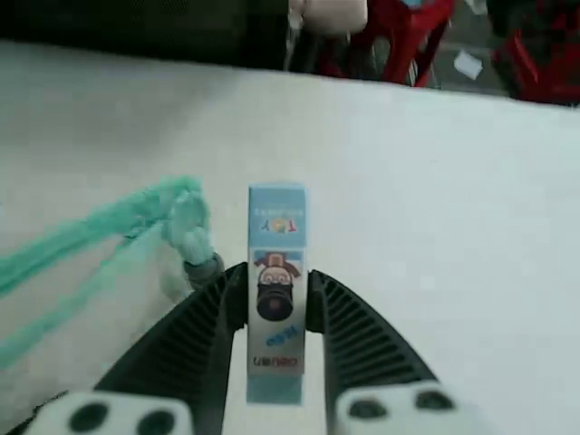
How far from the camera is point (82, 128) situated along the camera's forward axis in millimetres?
421

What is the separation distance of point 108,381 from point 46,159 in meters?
0.38

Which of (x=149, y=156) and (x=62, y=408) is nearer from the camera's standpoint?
(x=62, y=408)

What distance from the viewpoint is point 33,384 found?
307 millimetres

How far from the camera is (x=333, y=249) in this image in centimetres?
38.9

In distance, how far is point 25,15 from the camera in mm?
443

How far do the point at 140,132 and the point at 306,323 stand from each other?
0.35 meters

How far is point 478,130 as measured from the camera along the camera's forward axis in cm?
48.1

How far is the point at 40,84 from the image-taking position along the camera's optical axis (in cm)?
44.0

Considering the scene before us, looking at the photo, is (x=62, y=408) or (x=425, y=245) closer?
(x=62, y=408)

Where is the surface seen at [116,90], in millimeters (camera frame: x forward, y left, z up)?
(449, 183, 131)

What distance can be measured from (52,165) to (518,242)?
0.47 metres

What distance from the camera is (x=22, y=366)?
31.2 cm

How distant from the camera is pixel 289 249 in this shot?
12.6 cm

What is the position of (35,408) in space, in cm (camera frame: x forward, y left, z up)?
(30.0, 18.2, -14.4)

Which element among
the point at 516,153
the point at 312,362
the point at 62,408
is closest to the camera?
the point at 62,408

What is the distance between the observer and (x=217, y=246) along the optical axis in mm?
377

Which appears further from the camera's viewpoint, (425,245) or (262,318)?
(425,245)

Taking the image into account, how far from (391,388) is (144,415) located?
4.7 centimetres

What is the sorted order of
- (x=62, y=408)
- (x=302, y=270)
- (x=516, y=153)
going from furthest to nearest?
(x=516, y=153) > (x=302, y=270) > (x=62, y=408)

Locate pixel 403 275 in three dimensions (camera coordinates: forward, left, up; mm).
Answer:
(385, -111, -60)

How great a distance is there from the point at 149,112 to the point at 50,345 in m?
0.24

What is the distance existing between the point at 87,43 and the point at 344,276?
38.7cm
